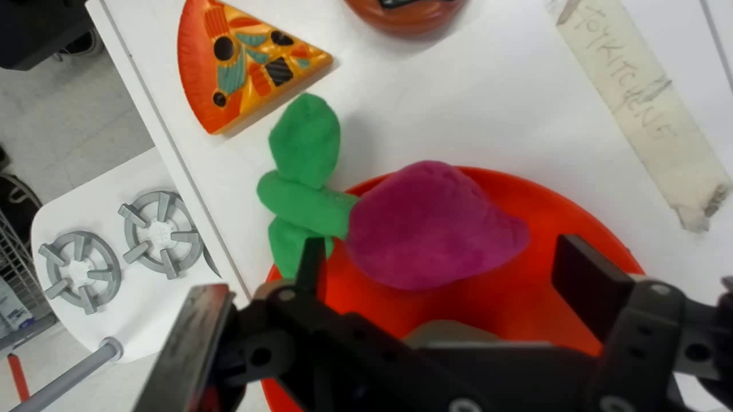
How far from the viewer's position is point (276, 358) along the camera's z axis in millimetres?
114

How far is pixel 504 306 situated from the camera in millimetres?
196

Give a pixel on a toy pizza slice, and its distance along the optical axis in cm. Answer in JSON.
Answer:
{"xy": [245, 66], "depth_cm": 19.2}

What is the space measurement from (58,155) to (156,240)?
805 millimetres

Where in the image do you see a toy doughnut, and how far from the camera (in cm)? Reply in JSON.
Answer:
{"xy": [409, 18], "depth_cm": 17.0}

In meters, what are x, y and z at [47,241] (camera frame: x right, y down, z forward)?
(-0.538, 0.061, 0.712)

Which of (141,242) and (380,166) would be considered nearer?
(380,166)

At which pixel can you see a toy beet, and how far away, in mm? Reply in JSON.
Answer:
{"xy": [430, 228], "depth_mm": 159}

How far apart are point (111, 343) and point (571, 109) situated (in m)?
0.806

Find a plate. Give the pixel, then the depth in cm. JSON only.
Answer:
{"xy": [559, 214], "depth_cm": 17.7}

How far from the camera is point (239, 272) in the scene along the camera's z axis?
229 mm

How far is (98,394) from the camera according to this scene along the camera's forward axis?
1364 millimetres

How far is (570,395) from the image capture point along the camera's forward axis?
0.082 meters

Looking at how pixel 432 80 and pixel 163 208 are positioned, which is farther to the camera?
pixel 163 208

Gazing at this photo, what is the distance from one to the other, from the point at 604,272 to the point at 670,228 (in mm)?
82

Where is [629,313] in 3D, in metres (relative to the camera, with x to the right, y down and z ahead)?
(0.062, 0.025, 0.098)

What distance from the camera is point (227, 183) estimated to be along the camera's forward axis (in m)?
0.220

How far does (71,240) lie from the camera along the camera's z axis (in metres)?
0.698

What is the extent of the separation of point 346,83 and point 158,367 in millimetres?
150

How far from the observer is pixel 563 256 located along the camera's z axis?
0.155m

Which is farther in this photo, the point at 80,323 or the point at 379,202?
the point at 80,323
